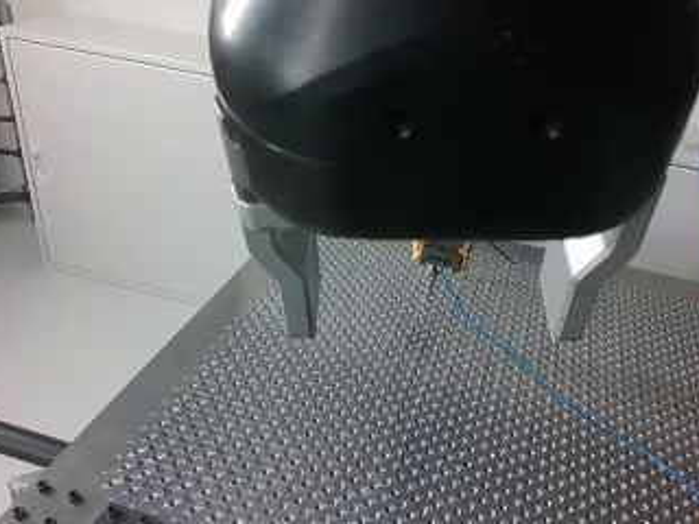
I need to know: is the point at <95, 60> over 9ft from the camera?
[A] No
[B] Yes

A

what's the real distance the point at <95, 60> to the point at <114, 284>
[A] 2.3ft
[B] 3.3ft

A

Distance of the point at <680, 315> relative to the point at <60, 265>?
[A] 6.1ft
[B] 3.4ft

A

